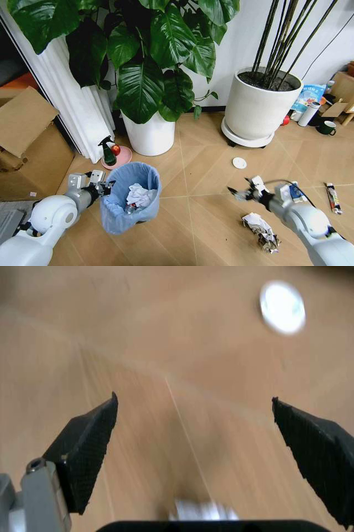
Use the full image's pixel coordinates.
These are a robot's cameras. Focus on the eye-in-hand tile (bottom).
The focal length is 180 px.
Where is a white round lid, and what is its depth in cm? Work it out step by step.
Pixel: (282, 306)
Endpoints: (261, 311), (303, 303)
Size in the image = √((303 - 261)² + (311 - 303)²) = 43 px
Actual size ≈ 9.6 cm
Distance = focal length · actual size / size in the image = 180 · 9.6 / 43 = 40.2 cm
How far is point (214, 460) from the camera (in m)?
0.291
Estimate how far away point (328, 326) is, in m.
0.383
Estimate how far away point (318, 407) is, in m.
0.322
